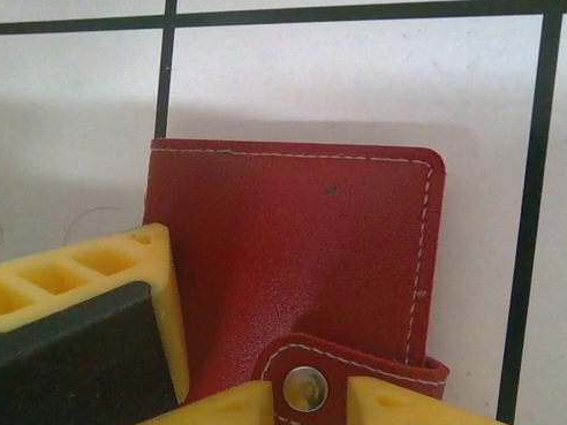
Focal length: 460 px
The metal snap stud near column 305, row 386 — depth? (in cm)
10.1 centimetres
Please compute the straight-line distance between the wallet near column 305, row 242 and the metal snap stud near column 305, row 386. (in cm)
3.2 centimetres
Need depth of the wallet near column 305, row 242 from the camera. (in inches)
4.1 inches
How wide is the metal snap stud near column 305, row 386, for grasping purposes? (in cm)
1.0 centimetres
